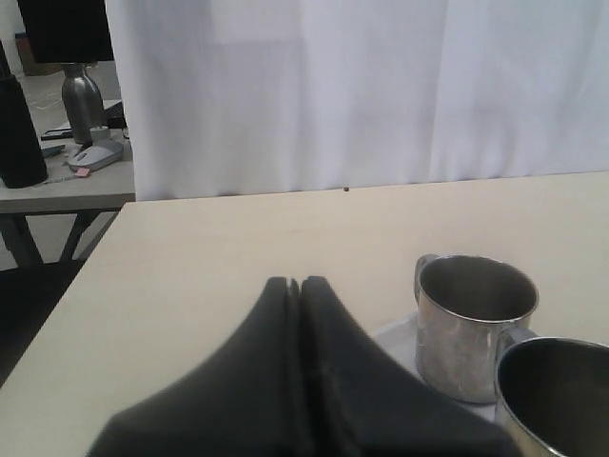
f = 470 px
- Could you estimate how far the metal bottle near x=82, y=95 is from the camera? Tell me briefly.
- About 1055 millimetres.
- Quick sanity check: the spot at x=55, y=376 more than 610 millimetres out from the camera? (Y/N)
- N.
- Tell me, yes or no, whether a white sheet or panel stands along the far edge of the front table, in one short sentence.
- Yes, a white sheet or panel stands along the far edge of the table.
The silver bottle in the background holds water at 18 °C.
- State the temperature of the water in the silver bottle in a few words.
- 18 °C
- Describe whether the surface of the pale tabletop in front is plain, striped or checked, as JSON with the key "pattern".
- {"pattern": "plain"}
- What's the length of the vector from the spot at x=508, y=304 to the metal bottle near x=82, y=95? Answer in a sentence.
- It's about 1006 millimetres.
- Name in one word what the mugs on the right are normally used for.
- Drinking
